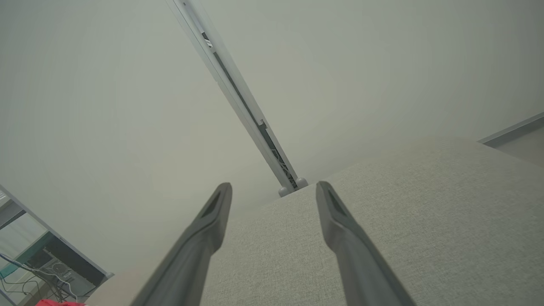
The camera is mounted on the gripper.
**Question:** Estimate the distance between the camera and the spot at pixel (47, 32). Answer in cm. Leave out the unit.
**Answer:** 56.5

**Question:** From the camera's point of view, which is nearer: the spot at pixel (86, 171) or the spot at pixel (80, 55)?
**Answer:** spot at pixel (80, 55)

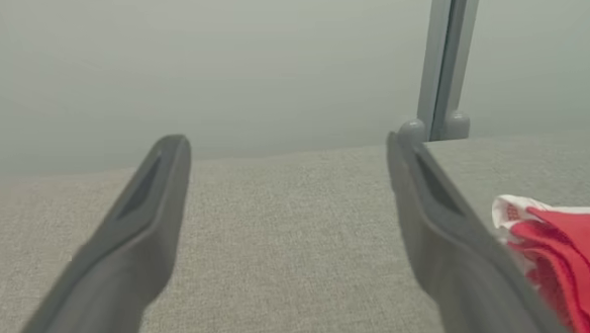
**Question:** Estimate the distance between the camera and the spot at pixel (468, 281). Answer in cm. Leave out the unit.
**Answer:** 7.3

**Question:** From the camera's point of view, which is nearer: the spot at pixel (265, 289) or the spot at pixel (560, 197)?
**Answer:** spot at pixel (265, 289)

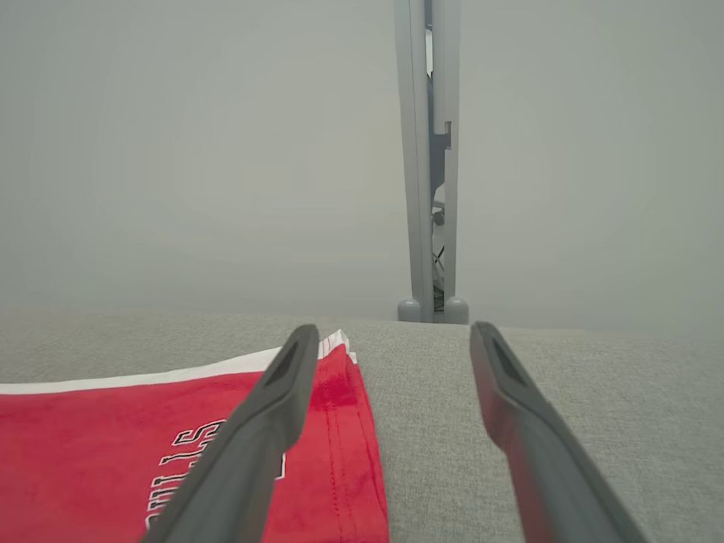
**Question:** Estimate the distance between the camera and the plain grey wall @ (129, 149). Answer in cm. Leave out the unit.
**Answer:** 63.0

